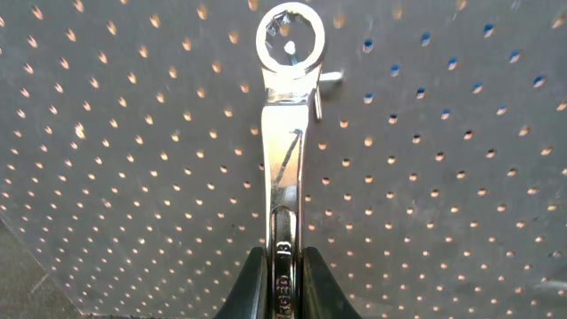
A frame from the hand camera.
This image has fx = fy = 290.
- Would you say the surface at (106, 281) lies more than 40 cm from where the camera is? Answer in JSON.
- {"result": false}
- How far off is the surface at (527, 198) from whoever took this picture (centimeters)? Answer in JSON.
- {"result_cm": 17.0}
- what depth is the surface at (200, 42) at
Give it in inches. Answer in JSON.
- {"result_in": 5.9}
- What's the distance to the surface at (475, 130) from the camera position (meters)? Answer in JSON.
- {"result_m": 0.153}
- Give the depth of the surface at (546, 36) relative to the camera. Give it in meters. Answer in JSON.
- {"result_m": 0.128}
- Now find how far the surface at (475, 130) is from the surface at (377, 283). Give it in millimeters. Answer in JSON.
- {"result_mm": 137}
